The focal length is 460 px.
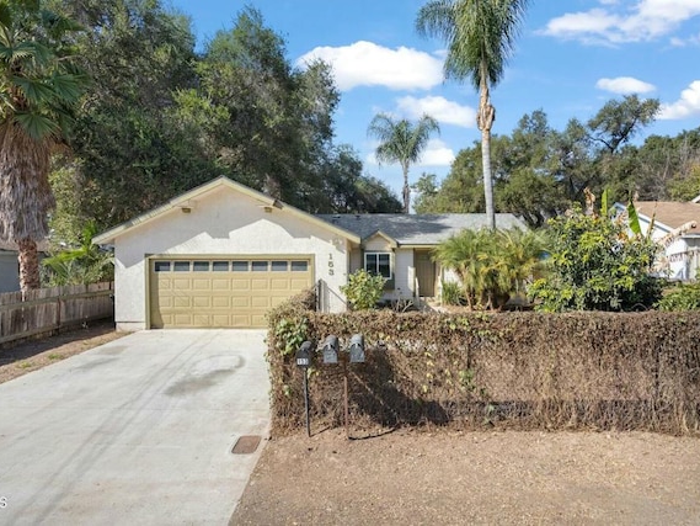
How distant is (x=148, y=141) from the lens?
645 inches

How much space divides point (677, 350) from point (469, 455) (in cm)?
258

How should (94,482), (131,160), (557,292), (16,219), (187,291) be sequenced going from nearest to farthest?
1. (94,482)
2. (557,292)
3. (16,219)
4. (187,291)
5. (131,160)

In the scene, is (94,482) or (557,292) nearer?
(94,482)

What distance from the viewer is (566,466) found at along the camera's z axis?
4544mm

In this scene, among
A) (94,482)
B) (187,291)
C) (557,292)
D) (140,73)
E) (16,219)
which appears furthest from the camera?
(140,73)

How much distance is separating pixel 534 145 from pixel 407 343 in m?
33.1

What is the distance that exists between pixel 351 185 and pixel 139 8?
59.0 feet

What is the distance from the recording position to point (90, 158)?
639 inches

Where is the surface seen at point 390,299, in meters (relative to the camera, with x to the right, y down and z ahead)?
(1.59, 1.45, 18.12)

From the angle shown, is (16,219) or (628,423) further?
(16,219)

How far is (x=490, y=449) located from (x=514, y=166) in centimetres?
3282

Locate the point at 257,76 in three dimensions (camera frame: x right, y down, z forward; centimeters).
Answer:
(-419, -843, 2089)

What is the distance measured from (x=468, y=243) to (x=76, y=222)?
47.0ft

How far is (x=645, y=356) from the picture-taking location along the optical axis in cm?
508

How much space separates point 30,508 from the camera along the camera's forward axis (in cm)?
397

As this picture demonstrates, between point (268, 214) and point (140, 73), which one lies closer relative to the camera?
point (268, 214)

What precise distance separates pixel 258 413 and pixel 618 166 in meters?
35.6

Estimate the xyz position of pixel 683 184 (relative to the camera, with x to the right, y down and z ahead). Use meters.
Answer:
(21.97, -5.19, 30.45)

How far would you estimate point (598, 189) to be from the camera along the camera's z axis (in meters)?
34.1

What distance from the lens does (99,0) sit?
18.3 metres

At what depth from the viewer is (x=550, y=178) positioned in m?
32.3

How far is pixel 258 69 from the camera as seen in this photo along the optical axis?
2106 centimetres
